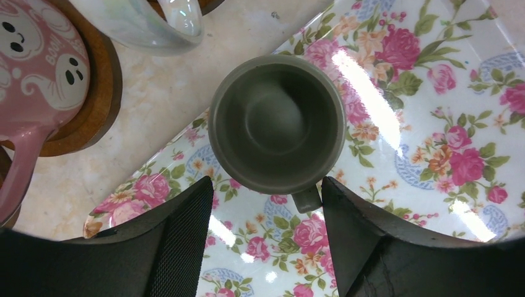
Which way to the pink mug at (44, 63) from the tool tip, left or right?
left
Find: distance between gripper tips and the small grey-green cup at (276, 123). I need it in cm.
approx. 3.4 centimeters
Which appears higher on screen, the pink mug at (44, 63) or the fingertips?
the pink mug at (44, 63)
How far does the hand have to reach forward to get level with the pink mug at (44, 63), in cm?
approx. 3.6 centimeters
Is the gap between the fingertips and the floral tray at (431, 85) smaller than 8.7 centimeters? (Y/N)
N
